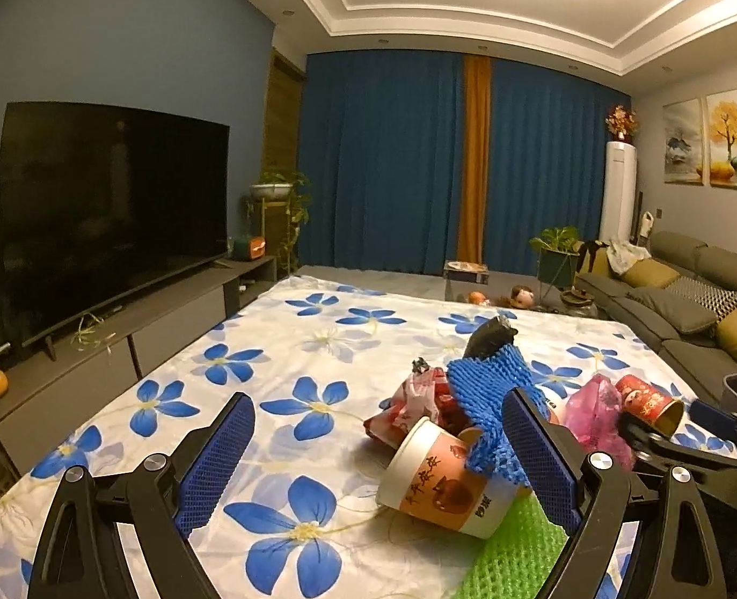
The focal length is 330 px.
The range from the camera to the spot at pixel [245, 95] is 7 feet.
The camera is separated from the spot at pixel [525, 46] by 7 feet.
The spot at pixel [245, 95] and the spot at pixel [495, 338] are 8 feet apart.
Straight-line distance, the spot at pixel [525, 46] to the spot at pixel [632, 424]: 11 feet.
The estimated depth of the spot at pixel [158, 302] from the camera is 4 feet.
